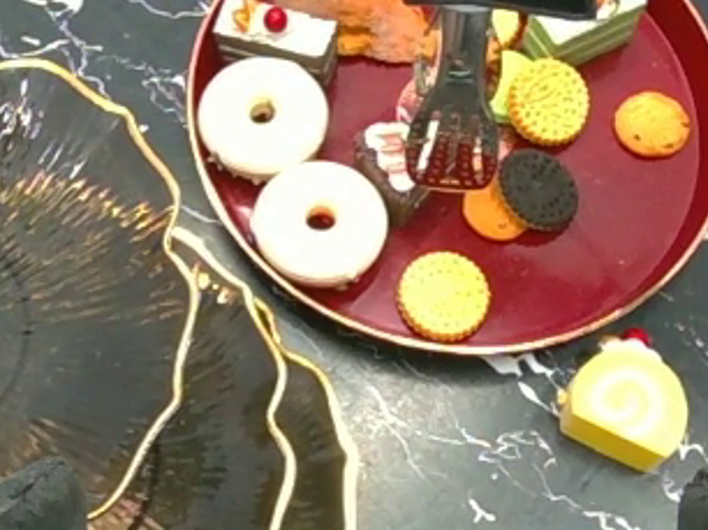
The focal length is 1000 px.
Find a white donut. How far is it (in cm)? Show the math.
Pixel: (264, 105)
Edge pixels: (203, 143), (320, 87)
Size in pixels = √((320 − 203)² + (143 − 87)²) = 130 px
True size ≈ 6.9 cm
Depth = focal length × true size / size in pixels = 1000 × 6.9 / 130 = 53.1 cm
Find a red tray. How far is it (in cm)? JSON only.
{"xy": [572, 278], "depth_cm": 54.6}
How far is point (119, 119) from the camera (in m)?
0.277
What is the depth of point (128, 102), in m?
0.569
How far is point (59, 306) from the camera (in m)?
0.267
